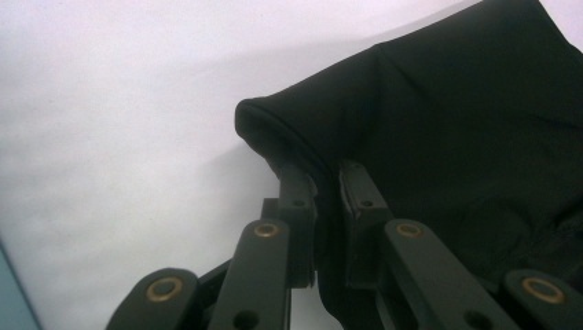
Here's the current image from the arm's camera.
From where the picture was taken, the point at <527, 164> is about eighteen centimetres away.
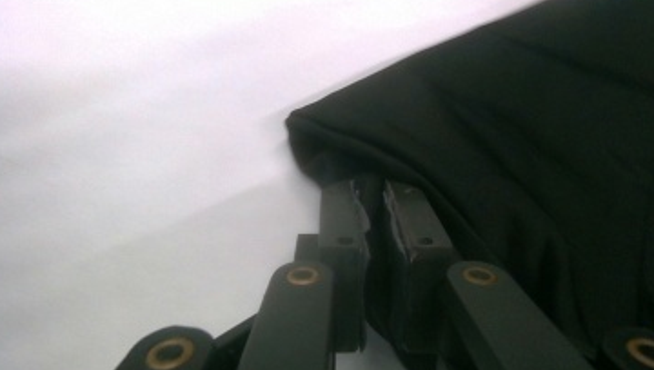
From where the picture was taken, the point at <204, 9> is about fifteen centimetres away.
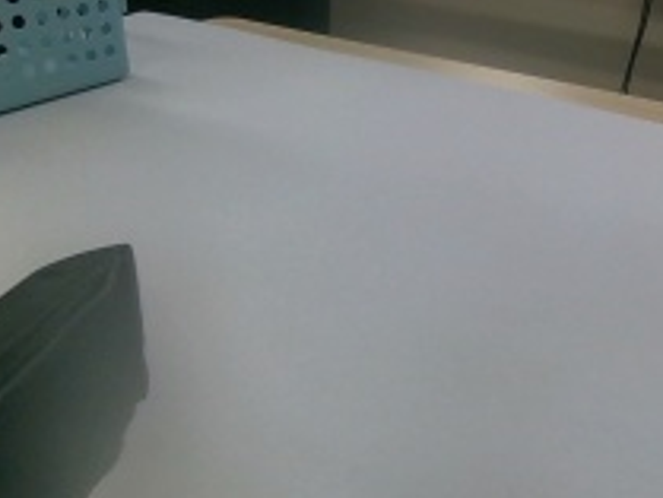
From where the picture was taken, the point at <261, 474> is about twenty centimetres away.
